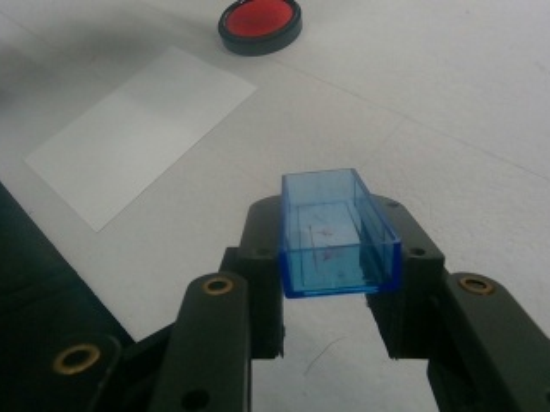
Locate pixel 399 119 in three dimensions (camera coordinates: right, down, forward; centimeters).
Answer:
(7.9, -5.5, 23.3)

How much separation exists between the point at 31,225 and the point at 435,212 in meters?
0.249

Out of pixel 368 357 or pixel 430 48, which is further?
pixel 430 48

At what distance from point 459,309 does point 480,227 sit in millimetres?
141

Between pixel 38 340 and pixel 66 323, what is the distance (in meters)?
0.015

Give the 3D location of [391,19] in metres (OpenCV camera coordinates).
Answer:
(0.092, -0.147, 0.289)

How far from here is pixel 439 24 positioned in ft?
0.906

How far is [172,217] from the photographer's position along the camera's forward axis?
225mm

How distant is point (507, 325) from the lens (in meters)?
0.059

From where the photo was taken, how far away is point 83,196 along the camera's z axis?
248 millimetres

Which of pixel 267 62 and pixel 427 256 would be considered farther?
pixel 267 62

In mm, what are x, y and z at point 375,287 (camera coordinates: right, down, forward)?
(21, 17, 76)

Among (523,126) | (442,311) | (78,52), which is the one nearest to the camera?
(442,311)

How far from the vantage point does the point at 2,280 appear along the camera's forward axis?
0.225 m

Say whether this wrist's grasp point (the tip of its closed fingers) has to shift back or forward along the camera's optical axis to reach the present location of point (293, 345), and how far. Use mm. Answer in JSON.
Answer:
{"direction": "forward", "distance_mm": 61}

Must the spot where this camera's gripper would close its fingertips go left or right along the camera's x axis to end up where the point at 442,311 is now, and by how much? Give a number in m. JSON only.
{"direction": "right", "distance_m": 0.018}

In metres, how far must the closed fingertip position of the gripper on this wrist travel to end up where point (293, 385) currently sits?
0.089

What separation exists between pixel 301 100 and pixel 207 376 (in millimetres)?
230

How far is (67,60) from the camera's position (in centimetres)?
34.0

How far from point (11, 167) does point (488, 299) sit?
315 mm

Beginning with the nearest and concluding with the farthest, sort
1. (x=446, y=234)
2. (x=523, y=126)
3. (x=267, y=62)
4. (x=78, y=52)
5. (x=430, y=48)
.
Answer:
(x=446, y=234) < (x=523, y=126) < (x=430, y=48) < (x=267, y=62) < (x=78, y=52)

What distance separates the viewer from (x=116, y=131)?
277 millimetres

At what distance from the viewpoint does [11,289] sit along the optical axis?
0.221m

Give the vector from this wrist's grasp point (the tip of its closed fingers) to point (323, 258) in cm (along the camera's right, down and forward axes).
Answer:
(-0.3, 0.5, -3.4)

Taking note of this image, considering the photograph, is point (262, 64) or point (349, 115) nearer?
point (349, 115)

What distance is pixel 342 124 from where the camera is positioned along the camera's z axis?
0.239 m

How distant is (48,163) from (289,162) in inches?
6.87
